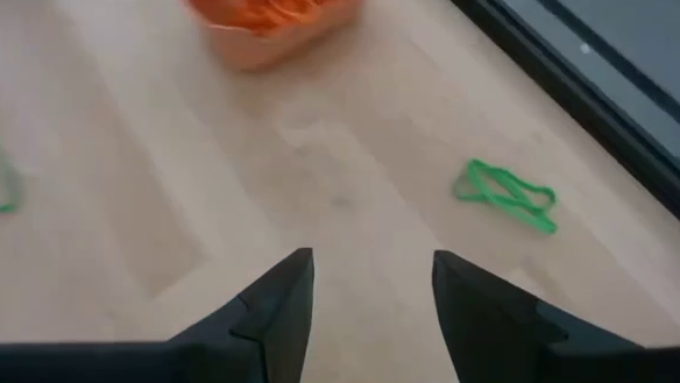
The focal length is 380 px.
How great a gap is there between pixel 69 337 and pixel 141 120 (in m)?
0.162

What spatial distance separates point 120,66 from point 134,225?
0.466 feet

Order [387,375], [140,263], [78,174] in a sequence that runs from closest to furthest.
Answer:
[387,375]
[140,263]
[78,174]

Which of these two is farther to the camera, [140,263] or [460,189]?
[460,189]

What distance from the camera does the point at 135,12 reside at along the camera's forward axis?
1.110ft

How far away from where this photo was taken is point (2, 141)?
0.947 ft

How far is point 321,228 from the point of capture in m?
0.271

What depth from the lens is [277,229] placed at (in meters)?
0.269

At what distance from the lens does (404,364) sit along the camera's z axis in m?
0.239

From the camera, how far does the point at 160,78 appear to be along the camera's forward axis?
0.313 metres

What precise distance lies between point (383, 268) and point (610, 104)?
22.0cm

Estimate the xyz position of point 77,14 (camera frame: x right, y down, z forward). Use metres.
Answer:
(-0.233, -0.157, 0.336)

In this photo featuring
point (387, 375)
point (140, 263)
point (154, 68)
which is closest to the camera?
point (387, 375)

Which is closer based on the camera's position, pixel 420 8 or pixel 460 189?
pixel 460 189

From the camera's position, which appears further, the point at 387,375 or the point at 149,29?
the point at 149,29

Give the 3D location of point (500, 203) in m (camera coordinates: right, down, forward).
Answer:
(0.118, 0.009, 0.278)

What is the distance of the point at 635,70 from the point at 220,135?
65.49 inches

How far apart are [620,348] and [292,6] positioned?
12.16 inches

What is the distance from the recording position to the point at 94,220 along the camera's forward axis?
0.879 ft

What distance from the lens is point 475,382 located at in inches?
3.12

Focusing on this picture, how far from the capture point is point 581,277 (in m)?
0.262

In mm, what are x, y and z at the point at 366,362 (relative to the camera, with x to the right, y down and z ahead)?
(17, 109, 239)
